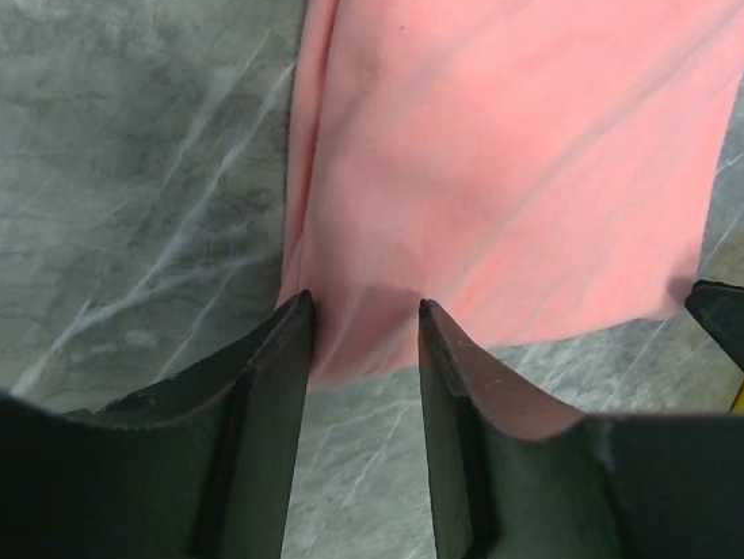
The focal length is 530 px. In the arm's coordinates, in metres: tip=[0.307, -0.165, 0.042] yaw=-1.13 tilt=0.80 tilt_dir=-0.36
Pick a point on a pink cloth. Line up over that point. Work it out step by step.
Pink cloth: at (515, 86)
Where the gripper would land: (343, 295)
Error right in the picture ≈ 0.065 m
Error up in the picture ≈ 0.058 m
Picture right, in the arm's axes = (cos(yaw), sin(yaw)) = (cos(-1.13), sin(-1.13)) = (0.427, -0.904)
Picture up, in the arm's axes = (-sin(yaw), cos(yaw)) = (0.904, 0.427)
Move = error right × picture right + error up × picture up = 0.065 × (0.427, -0.904) + 0.058 × (0.904, 0.427) = (0.080, -0.034) m
Goal = tip + move = (0.307, -0.165) + (0.080, -0.034) = (0.387, -0.199) m
Distance to move = √(0.080² + (-0.034)²) = 0.087 m
Lined up before the move (within 0.02 m)? 0.087 ≥ 0.02, so no
